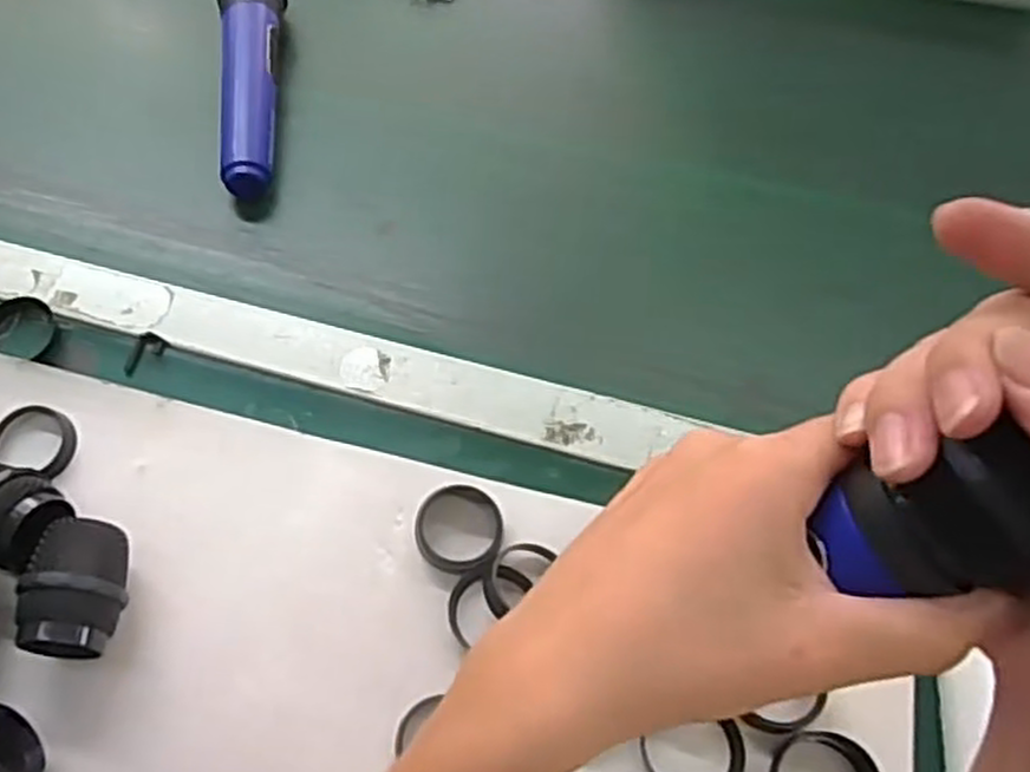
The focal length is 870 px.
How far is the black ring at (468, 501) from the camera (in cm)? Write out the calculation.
Opposite edges: (459, 483), (459, 578)
Physical span ≈ 4.7 cm
Span in pixels = 578 − 483 = 95 px
Distance = focal length × physical span ÷ span in pixels = 870 × 4.7 ÷ 95 = 43.0 cm
